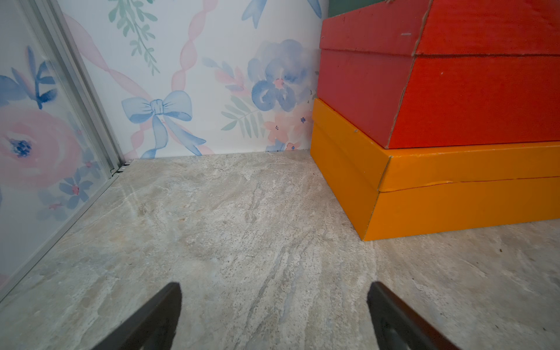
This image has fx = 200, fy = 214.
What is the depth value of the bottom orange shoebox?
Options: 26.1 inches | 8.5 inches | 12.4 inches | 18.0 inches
8.5 inches
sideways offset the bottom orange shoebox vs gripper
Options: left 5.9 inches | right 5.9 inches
right 5.9 inches
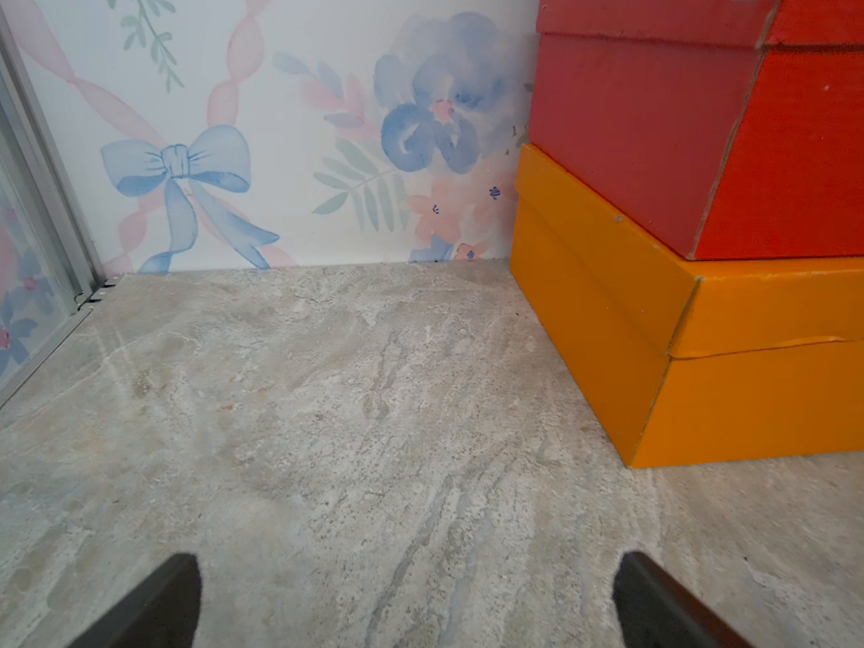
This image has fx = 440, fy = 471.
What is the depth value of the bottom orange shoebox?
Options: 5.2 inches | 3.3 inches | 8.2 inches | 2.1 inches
8.2 inches
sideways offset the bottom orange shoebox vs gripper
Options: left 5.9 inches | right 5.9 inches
right 5.9 inches
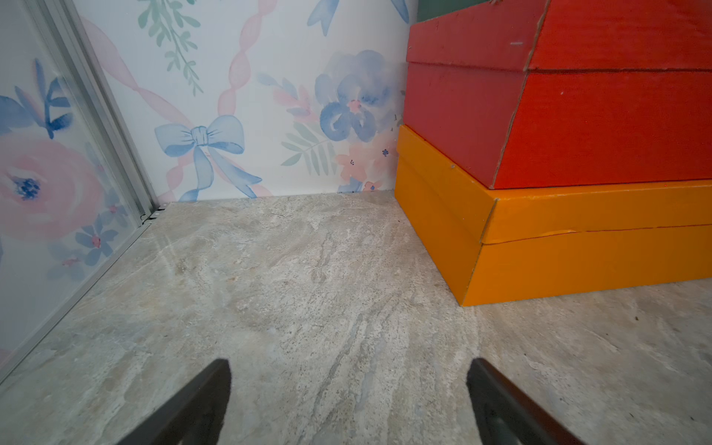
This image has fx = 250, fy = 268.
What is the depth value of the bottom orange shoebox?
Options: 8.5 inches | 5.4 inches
8.5 inches
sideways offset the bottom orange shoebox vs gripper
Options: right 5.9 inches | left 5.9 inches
right 5.9 inches
